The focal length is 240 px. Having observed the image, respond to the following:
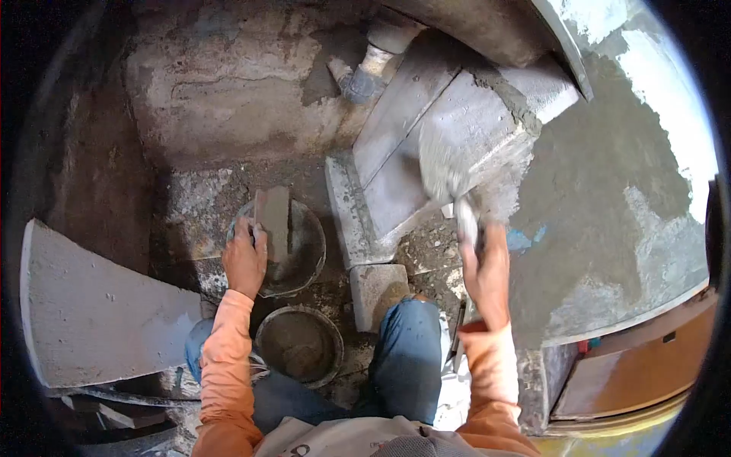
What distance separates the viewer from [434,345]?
50.9 centimetres

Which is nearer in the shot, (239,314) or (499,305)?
(499,305)

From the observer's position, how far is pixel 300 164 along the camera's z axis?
88.6 centimetres

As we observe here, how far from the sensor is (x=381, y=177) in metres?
0.727

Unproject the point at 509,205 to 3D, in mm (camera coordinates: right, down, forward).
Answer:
(762, -149, 1088)

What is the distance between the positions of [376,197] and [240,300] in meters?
0.541

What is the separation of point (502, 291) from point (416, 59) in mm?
596

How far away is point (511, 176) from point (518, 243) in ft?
1.174

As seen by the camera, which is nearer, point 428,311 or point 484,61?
point 484,61

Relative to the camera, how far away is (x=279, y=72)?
49.4 cm

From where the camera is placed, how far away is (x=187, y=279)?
23.47 inches

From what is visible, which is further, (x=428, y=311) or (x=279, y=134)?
(x=279, y=134)

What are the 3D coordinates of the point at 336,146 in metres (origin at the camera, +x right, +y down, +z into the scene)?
(-0.125, -0.345, 0.888)

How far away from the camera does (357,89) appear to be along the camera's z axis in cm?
39.3

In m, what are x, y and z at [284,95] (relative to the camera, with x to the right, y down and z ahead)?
(-0.246, -0.407, 0.573)

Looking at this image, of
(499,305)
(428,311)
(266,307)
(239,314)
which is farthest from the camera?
(266,307)

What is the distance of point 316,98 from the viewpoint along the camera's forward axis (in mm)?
623

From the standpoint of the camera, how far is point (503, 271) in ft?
0.978

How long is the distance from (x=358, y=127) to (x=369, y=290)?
577 mm

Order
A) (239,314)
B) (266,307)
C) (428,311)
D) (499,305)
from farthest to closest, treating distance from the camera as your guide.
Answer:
(266,307), (428,311), (239,314), (499,305)

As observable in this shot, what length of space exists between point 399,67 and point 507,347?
2.459 ft

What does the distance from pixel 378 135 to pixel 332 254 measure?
0.436 m

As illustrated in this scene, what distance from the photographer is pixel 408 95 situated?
0.558 metres
